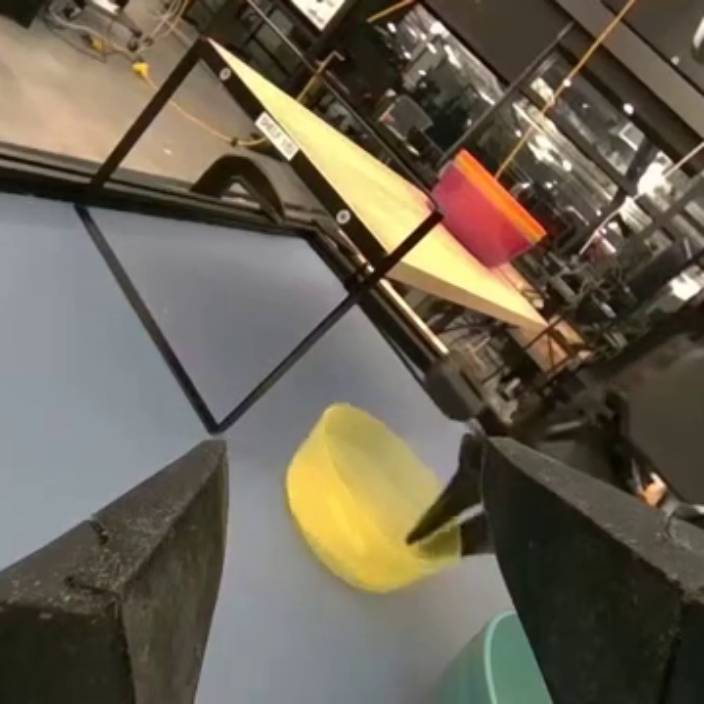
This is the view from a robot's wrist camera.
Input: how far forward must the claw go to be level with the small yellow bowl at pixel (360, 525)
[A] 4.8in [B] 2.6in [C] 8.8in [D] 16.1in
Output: C
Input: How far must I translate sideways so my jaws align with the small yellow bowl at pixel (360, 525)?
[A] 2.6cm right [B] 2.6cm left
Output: A
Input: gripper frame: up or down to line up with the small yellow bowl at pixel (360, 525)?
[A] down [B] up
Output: A
